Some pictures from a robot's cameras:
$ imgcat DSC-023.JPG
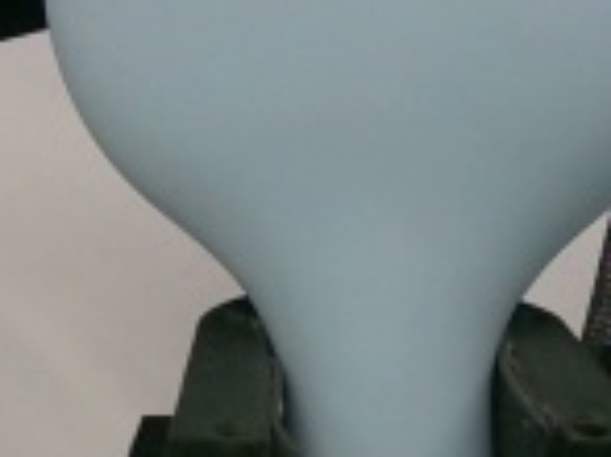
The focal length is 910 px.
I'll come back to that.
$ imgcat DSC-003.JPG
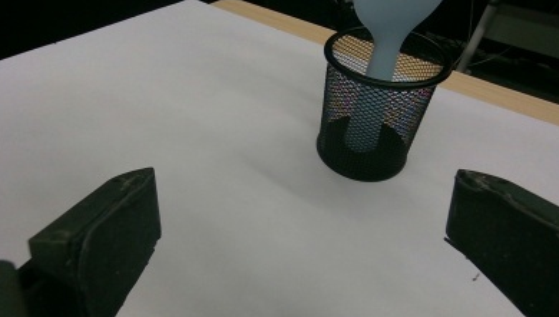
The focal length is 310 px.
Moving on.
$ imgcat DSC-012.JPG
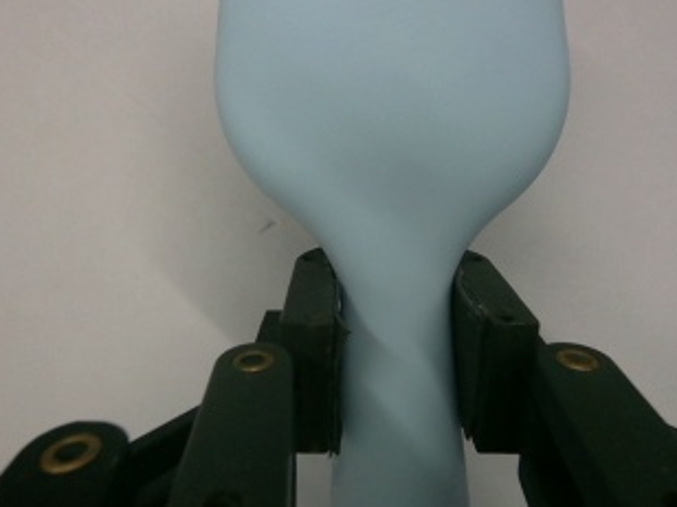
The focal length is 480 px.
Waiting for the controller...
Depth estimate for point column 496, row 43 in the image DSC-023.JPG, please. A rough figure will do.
Somewhere near 8 cm.
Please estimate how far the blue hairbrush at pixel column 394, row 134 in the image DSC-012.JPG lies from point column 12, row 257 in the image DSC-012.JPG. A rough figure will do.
Approximately 13 cm.
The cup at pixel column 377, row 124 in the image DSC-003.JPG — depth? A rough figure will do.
It's roughly 22 cm from the lens.
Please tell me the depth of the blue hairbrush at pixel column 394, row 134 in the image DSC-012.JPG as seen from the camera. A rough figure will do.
8 cm.
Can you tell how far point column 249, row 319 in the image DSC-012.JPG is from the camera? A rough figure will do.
Somewhere near 14 cm.
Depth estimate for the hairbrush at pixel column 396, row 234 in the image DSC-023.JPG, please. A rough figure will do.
Depth: 9 cm.
